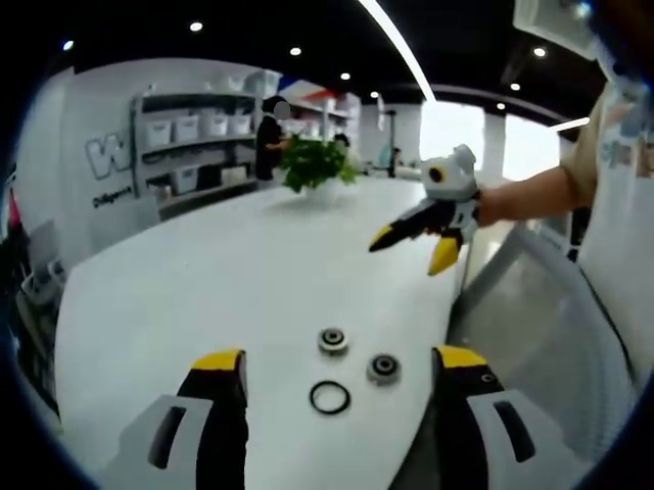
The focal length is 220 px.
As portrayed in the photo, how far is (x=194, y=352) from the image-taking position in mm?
248

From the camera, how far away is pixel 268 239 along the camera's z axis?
62.6cm

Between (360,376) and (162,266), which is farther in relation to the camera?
(162,266)

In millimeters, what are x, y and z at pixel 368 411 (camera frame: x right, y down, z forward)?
(37, 182, 194)

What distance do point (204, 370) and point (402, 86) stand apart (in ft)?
18.021

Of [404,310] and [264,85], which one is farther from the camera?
[264,85]

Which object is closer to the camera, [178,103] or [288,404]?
[288,404]

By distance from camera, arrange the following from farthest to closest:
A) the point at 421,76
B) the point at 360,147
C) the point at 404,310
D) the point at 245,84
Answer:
the point at 360,147 → the point at 421,76 → the point at 245,84 → the point at 404,310

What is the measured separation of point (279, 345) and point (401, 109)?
17.945 feet

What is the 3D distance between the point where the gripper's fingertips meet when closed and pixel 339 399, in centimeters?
14.8

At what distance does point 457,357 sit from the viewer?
0.086 metres

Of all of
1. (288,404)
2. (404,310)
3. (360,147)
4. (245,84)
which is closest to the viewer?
(288,404)

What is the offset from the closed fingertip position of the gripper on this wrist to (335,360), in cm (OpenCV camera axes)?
(-0.3, 8.8, 14.7)

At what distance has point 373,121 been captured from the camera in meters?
4.337

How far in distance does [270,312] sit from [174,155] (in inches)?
101.12

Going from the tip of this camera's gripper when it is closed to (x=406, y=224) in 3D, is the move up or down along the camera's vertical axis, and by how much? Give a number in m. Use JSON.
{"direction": "up", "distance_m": 0.097}

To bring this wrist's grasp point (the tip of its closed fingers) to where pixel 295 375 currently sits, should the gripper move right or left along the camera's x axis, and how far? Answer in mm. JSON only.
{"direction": "left", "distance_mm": 53}

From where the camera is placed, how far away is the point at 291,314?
1.127 ft

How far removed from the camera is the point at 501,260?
0.936 ft

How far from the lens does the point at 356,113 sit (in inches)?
159.29

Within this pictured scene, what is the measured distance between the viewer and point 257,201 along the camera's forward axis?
1084 mm

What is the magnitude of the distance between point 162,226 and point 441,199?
3.592 feet

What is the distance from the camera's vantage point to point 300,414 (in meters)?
0.189

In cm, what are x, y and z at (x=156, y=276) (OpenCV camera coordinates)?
(-46.5, 6.6, 42.3)

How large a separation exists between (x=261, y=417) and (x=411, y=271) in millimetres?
408

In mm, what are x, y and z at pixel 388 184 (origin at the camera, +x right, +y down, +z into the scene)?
(417, -518, 1603)

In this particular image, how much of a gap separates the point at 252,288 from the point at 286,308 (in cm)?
9.7
